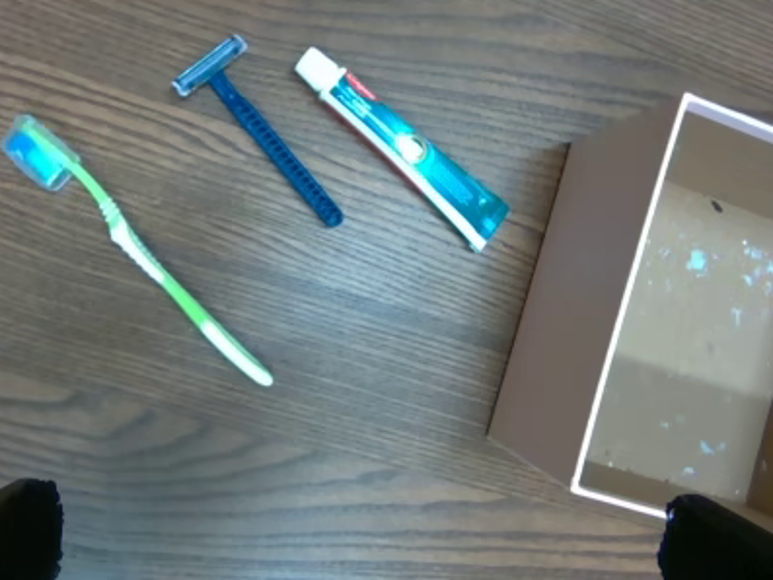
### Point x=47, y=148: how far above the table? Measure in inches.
0.6 inches

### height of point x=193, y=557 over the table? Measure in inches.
0.0 inches

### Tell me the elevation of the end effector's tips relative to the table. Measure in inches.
10.3 inches

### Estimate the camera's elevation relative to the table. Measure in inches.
14.0 inches

